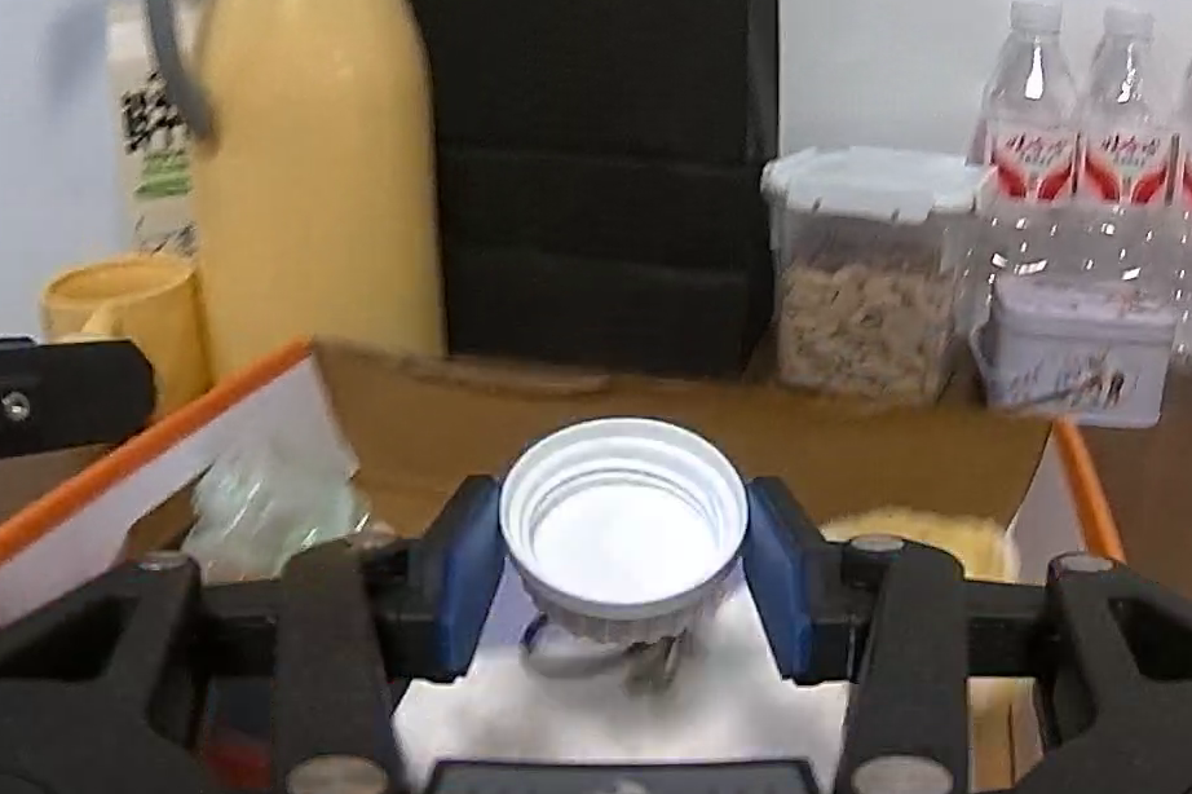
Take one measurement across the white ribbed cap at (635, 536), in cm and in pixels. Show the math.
True span ≈ 3.4 cm
Endpoints: (499, 504), (739, 561)
Apparent span = √((739 - 499)² + (561 - 504)²) = 247 px
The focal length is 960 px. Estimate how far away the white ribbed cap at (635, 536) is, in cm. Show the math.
Distance = focal length · true span / apparent span = 960 · 3.4 / 247 = 13.2 cm
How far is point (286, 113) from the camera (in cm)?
45.0
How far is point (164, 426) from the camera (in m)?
0.33
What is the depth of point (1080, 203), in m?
0.54
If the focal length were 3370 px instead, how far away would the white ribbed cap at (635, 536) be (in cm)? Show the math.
Distance = focal length · true span / apparent span = 3370 · 3.4 / 247 = 46.4 cm
